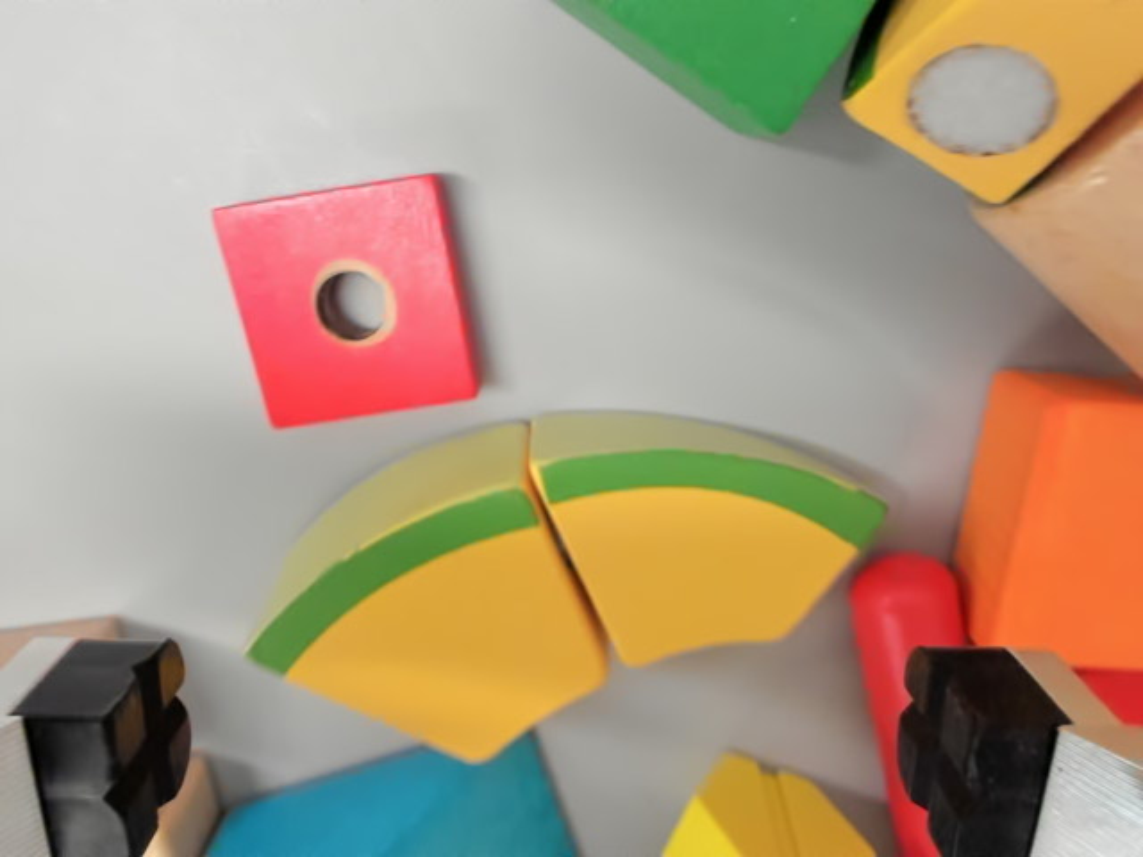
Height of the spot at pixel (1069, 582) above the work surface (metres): 0.02
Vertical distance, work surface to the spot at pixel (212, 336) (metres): 0.00
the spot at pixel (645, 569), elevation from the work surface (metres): 0.02
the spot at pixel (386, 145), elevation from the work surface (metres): 0.00
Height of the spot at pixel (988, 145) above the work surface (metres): 0.03
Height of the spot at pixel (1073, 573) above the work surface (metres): 0.02
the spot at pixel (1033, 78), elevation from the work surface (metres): 0.04
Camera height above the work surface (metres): 0.15
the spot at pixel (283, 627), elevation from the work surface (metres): 0.03
